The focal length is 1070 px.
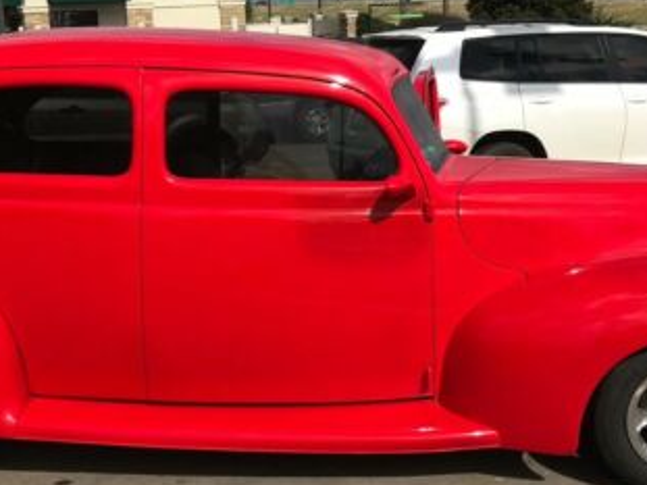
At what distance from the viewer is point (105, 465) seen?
424 centimetres

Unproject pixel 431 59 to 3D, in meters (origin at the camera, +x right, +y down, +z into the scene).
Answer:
(0.97, -1.66, 9.68)

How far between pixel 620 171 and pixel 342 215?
4.04 ft

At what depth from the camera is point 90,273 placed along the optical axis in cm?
388

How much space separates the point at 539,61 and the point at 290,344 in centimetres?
657

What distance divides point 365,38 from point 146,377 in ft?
24.6

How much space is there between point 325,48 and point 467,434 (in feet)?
5.02

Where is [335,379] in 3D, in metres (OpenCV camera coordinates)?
(0.04, 0.50, 3.96)

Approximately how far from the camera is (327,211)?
386 cm

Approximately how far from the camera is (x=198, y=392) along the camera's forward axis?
3.96 meters

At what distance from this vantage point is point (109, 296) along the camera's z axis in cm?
389

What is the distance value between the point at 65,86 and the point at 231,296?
0.98 m

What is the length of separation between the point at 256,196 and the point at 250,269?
26 cm

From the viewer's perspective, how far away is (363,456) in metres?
4.28

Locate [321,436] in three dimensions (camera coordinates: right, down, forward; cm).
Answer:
(-1, 69, 386)

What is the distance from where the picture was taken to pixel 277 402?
397 cm

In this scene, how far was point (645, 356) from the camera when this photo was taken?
3848 mm

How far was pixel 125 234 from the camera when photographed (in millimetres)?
3850
